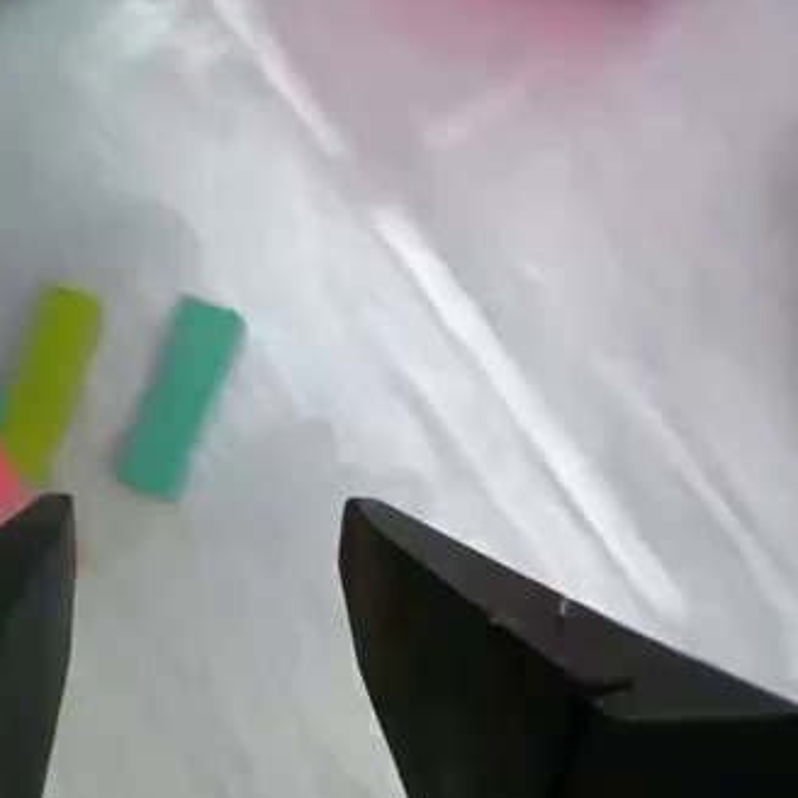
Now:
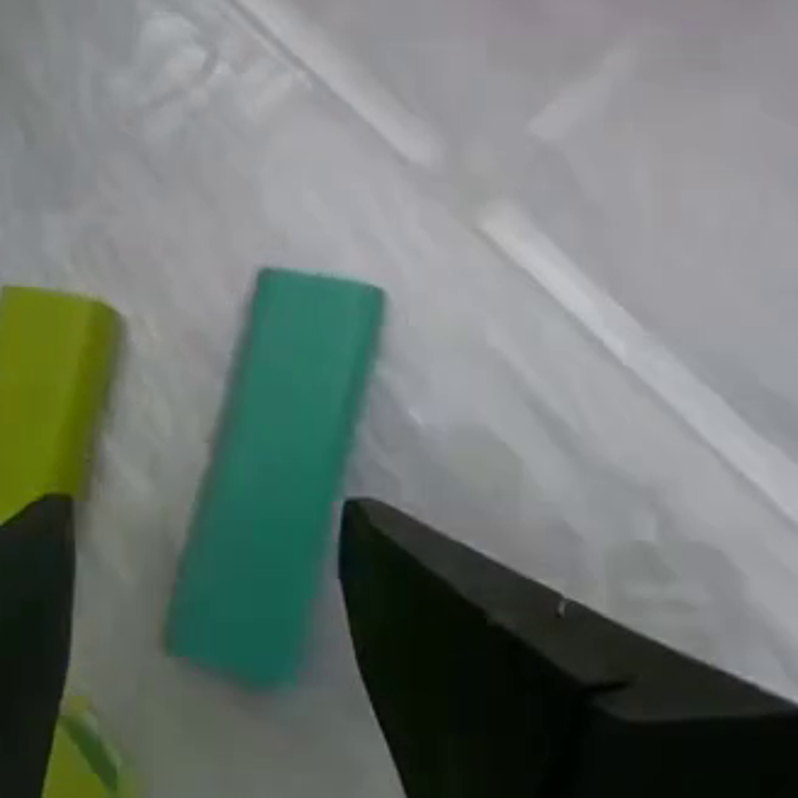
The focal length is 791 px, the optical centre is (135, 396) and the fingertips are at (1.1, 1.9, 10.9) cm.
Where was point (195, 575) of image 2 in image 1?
[136, 443]
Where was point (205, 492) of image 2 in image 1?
[142, 403]
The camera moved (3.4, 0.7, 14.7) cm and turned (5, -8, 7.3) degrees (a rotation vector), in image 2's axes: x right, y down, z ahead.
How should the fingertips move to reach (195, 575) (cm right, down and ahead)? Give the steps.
In image 1: (136, 443)
Lens distortion: small
Corrected for the turn = (136, 443) rotated by (-5, 8, -7.3) degrees = (258, 506)
Shift in y = 506 - 575 = -69 px
Pixels from centre = 506 - 396 = 110 px
Depth = (focal length × move down - pixels from centre × move ahead) / shift = (791 × 0.7 - 110 × 14.7) / (-69) = (553.7 - 1617) / (-69) = -1063.3 / (-69) = 15.4 cm
Right of the camera = (x - centre x) × depth / focal length = (195 - 135) × 15.4 / 791 = 1.2 cm
Down from the camera = (y - centre y) × depth / focal length = (575 - 396) × 15.4 / 791 = 3.5 cm
From the fingertips = (right, down, depth) - fingertips = (1.2, 3.5, 15.4) - (1.1, 1.9, 10.9) = (0.1, 1.6, 4.5) cm
If I closed now, would that point be between the fingertips? no
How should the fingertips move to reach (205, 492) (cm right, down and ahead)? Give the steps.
In image 1: (142, 403)
Lens distortion: small
Corrected for the turn = (142, 403) rotated by (-5, 8, -7.3) degrees = (259, 465)
Shift in x = 259 - 205 = 54 px
Pixels from centre = 259 - 135 = 124 px
Depth = (focal length × move right - pixels from centre × move ahead) / shift = (791 × 3.4 - 124 × 14.7) / 54 = (2689.4 - 1822.8) / 54 = 866.6 / 54 = 16.0 cm
Right of the camera = (x - centre x) × depth / focal length = (205 - 135) × 16.0 / 791 = 1.4 cm
Down from the camera = (y - centre y) × depth / focal length = (492 - 396) × 16.0 / 791 = 1.9 cm
From the fingertips = (right, down, depth) - fingertips = (1.4, 1.9, 16.0) - (1.1, 1.9, 10.9) = (0.3, 0.0, 5.1) cm
If I closed now, would that point be between the fingertips? no
